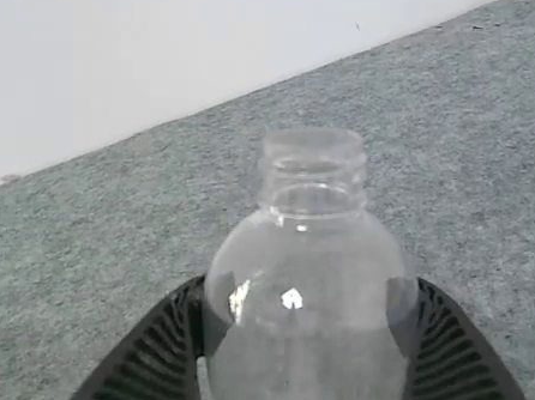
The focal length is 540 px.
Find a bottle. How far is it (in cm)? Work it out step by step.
Pixel: (289, 373)
Edge pixels: (205, 295), (416, 295)
Apparent size = 416 - 205 = 211 px
Real size ≈ 4.5 cm
Distance = focal length * real size / apparent size = 540 * 4.5 / 211 = 11.5 cm
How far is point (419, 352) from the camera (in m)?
0.104
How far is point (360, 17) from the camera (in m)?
0.485
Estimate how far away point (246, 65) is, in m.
0.464
